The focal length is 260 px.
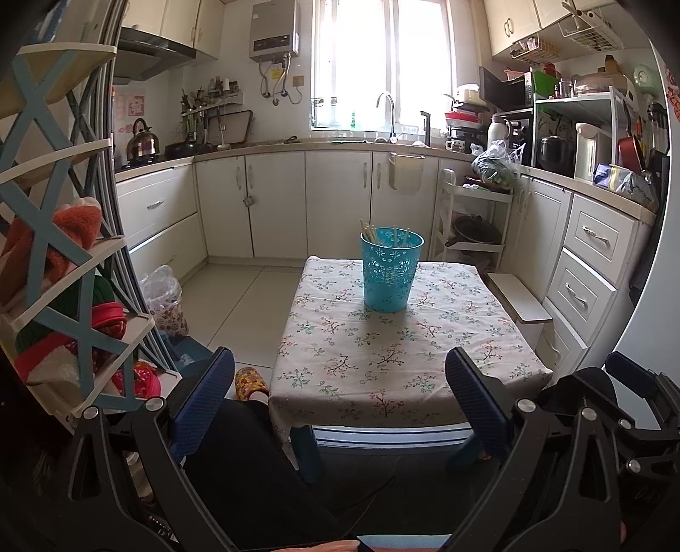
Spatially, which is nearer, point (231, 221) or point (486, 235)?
point (486, 235)

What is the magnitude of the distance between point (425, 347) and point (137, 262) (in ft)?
4.287

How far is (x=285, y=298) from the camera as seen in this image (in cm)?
140.5

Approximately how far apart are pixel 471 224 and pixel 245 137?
1690 mm

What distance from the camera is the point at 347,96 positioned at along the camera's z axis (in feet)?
5.441

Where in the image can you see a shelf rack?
[55,272]

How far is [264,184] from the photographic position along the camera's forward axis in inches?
57.04

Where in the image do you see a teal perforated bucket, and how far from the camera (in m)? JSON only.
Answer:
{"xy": [392, 272], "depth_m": 0.519}

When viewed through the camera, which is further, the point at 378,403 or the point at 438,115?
the point at 438,115

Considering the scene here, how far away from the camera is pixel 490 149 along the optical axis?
1051 millimetres

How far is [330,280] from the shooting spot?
2.291 feet

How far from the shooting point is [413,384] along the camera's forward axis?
1.263ft

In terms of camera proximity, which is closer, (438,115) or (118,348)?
(118,348)

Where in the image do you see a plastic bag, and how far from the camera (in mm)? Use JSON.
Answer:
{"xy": [164, 297], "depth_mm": 925}

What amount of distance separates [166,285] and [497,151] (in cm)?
166.9

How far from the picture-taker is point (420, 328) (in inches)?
20.68

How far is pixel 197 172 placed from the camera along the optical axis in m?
1.425

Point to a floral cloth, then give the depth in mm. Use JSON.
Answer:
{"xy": [395, 365], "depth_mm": 428}

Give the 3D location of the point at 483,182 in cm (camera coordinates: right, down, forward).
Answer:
(70.9, -45.8, 108.6)

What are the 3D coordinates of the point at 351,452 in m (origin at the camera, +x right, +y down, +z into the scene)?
(0.038, 0.523, 0.648)

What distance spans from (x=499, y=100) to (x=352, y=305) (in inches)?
68.70
